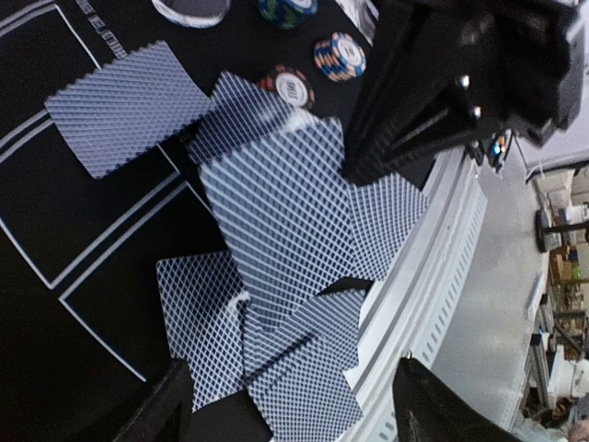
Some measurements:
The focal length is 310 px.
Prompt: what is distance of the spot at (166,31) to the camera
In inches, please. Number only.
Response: 6.8

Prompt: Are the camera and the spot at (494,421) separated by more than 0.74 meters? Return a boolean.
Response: False

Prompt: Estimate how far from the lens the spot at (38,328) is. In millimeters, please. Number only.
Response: 112

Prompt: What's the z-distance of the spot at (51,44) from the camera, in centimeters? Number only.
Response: 12.9

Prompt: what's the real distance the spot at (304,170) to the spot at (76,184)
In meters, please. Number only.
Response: 0.116

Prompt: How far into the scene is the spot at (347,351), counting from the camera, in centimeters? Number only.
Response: 21.4

